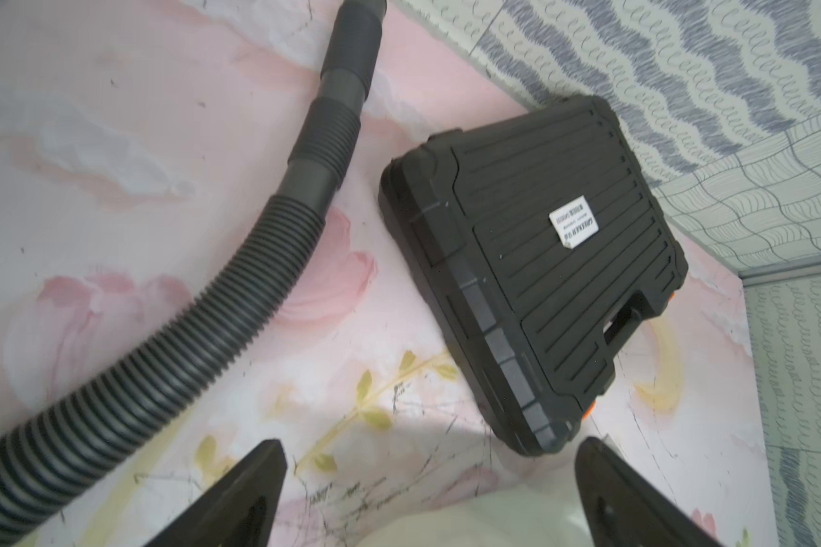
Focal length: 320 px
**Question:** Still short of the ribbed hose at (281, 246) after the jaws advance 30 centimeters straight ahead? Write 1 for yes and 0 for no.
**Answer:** 0

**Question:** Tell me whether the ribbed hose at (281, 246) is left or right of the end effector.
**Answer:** Left, no doubt.

